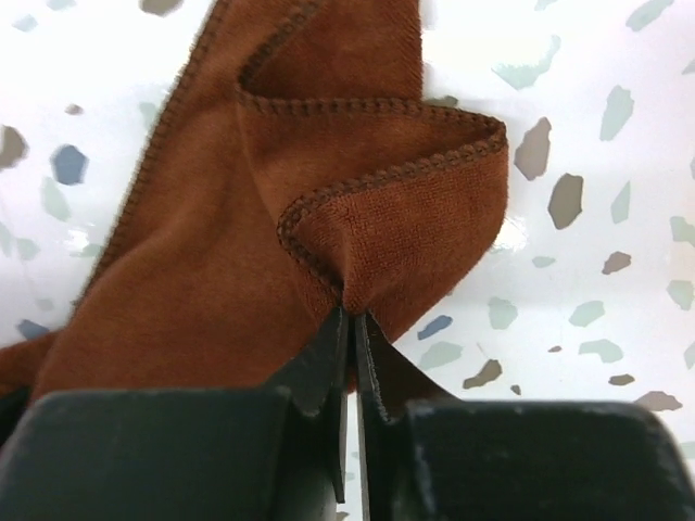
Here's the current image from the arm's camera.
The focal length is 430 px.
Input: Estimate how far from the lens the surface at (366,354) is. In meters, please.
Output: 0.102 meters.
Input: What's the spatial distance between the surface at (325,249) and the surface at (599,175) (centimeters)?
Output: 10.2 centimeters.
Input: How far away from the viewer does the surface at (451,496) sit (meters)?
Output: 0.029 meters.
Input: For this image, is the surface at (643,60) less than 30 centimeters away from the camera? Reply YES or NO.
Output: YES.
